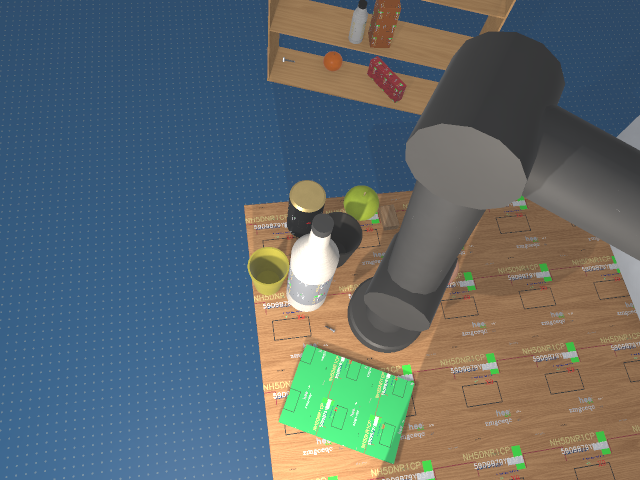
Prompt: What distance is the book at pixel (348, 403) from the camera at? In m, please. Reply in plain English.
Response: In this image, the depth of the book at pixel (348, 403) is roughly 0.925 metres.

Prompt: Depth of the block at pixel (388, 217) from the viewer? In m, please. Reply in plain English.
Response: Measured from the camera, the block at pixel (388, 217) is 1.073 metres away.

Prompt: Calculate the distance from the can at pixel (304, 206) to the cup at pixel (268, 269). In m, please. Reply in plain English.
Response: The vector from the can at pixel (304, 206) to the cup at pixel (268, 269) has a length of 0.150 metres.

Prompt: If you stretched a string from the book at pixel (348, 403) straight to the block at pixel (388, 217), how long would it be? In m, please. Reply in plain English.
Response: The direct distance between the book at pixel (348, 403) and the block at pixel (388, 217) works out to 0.371 metres.

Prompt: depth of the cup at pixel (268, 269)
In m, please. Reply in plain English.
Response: The camera is separated from the cup at pixel (268, 269) by 1.013 metres.

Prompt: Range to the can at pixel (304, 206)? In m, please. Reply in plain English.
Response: The camera is separated from the can at pixel (304, 206) by 0.948 metres.

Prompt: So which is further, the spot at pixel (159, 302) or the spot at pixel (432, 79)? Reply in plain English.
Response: As for the spot at pixel (159, 302) and the spot at pixel (432, 79), the farther away is the spot at pixel (432, 79).

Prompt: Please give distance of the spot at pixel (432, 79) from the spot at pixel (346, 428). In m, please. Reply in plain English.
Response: The spot at pixel (432, 79) and the spot at pixel (346, 428) are 1.732 metres apart.

